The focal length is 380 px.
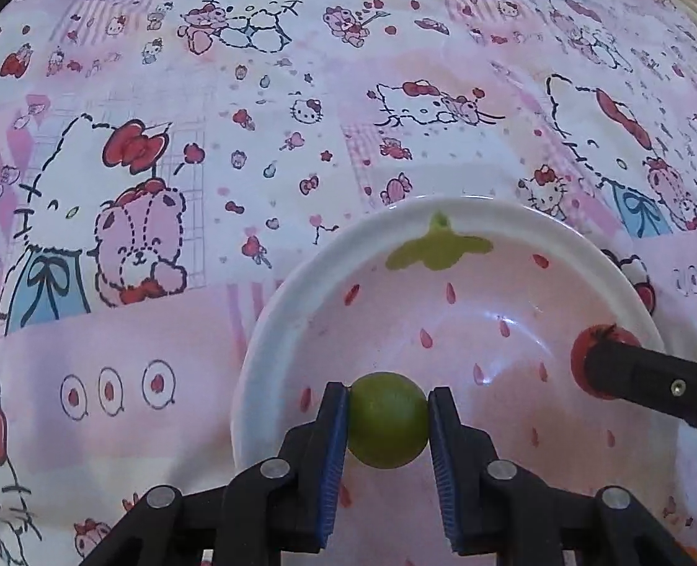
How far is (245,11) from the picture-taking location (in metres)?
0.231

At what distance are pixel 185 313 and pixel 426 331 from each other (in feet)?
0.324

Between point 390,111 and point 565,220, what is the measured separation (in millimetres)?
110

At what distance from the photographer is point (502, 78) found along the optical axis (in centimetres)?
21.8

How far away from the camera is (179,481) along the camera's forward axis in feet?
0.395

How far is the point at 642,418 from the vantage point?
0.137 meters

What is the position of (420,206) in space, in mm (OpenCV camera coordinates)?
(30, -32, 156)

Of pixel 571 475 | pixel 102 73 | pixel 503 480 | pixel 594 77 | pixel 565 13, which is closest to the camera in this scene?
pixel 503 480

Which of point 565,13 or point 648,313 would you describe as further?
point 565,13

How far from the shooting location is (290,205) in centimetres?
16.3

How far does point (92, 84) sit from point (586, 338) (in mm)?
316

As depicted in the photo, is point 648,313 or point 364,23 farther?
point 364,23

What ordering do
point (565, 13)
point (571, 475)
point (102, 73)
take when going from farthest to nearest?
point (565, 13), point (102, 73), point (571, 475)

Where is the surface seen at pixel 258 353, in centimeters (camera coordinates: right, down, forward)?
(-3.1, 2.4, 12.6)

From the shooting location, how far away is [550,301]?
0.542ft

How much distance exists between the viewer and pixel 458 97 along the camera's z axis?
8.14 inches

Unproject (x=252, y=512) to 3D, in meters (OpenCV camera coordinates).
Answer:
(-0.019, 0.043, 0.062)

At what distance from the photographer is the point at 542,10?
265 mm

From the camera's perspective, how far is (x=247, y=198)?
162 millimetres

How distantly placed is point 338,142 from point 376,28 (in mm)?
133

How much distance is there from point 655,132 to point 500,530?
311 mm

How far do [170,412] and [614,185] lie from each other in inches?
10.27
